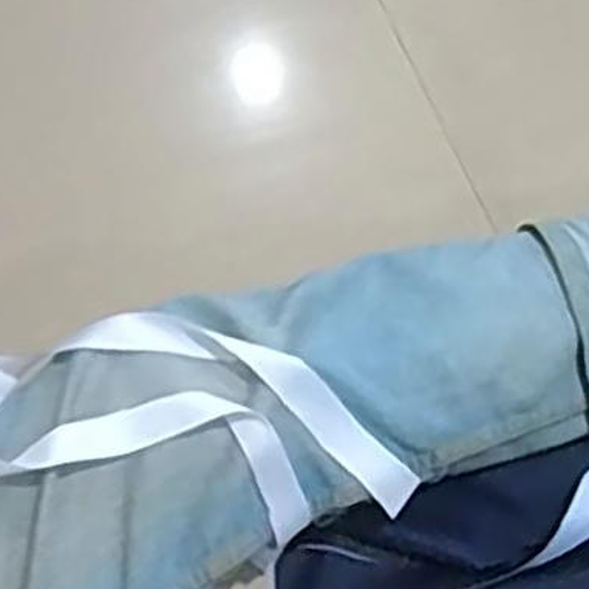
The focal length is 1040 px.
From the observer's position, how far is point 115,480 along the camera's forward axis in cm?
46.9

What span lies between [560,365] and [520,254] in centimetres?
7.1

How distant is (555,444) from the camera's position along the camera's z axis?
1.855 ft

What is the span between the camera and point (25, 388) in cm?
50.3

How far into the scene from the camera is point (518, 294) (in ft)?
1.82

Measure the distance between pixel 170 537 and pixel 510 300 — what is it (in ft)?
0.70

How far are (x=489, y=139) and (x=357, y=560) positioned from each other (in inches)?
11.98

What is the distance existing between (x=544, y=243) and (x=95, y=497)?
28.0 centimetres

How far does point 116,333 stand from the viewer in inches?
19.68

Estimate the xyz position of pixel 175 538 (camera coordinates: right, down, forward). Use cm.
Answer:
(-5.2, 10.8, 47.2)

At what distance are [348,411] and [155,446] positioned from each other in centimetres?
9.4

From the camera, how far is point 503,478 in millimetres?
560

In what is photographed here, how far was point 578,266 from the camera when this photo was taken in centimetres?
55.6

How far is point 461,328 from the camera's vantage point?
535 millimetres

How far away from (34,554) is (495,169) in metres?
0.38

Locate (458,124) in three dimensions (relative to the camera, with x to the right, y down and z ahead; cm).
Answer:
(11.3, -11.7, 70.1)

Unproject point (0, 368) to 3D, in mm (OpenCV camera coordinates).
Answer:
(-137, 35, 511)

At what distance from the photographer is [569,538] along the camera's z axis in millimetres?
528
